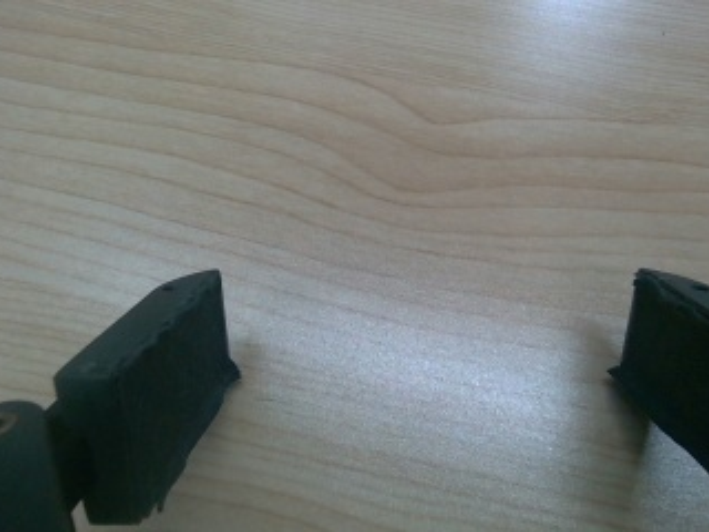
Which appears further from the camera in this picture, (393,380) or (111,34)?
(111,34)

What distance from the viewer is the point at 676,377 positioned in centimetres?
7.2

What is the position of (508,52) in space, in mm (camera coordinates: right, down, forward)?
(48, -66, 146)

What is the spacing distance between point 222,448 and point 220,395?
11mm

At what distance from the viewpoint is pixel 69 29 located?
0.162m

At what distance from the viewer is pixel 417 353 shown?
0.335 ft

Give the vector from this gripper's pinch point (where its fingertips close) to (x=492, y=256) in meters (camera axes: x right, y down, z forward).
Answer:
(0.017, -0.009, 0.000)

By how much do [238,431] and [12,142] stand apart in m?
0.107

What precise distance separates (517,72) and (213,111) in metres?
0.090

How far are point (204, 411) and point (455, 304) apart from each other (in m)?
0.056

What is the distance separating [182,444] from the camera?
0.242 feet

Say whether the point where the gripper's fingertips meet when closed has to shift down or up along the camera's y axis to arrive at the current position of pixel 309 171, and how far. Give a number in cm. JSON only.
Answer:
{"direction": "up", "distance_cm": 3.1}

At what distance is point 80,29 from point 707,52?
199 millimetres

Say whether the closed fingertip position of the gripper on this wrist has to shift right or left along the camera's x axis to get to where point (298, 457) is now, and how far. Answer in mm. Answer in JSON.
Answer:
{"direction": "left", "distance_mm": 26}

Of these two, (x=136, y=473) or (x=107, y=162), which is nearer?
(x=136, y=473)

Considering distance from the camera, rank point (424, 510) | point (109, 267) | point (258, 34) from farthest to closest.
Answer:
point (258, 34)
point (109, 267)
point (424, 510)

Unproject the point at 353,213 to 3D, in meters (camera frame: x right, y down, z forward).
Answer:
(0.000, -0.013, 0.120)

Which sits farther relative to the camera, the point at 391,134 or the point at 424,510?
the point at 391,134

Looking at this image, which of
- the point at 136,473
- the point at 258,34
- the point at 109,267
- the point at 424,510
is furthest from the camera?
the point at 258,34

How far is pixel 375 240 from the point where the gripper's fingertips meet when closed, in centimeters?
1.7

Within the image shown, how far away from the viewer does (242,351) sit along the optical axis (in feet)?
0.346

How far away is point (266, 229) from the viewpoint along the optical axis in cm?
12.0

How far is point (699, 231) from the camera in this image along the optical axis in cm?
11.1

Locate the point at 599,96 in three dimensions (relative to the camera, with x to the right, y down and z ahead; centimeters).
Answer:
(7.1, -4.9, 13.4)

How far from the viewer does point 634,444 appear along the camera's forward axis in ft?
0.297

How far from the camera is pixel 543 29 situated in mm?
150

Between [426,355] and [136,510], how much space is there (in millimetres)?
59
